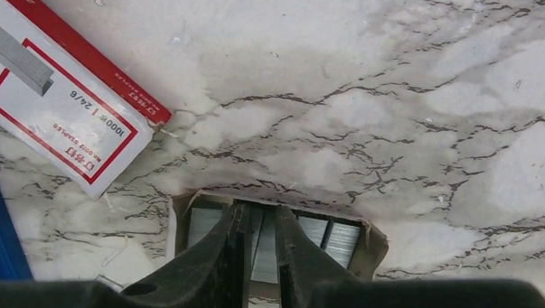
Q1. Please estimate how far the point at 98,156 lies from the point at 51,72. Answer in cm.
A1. Best guess: 3.0 cm.

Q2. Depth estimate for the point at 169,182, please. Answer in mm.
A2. It's roughly 155 mm from the lens.

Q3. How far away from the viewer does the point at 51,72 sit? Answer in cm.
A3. I'd say 12.3 cm.

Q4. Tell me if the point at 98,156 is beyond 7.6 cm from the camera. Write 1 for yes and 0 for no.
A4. 1

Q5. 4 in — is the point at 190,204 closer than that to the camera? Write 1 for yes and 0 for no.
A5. 0

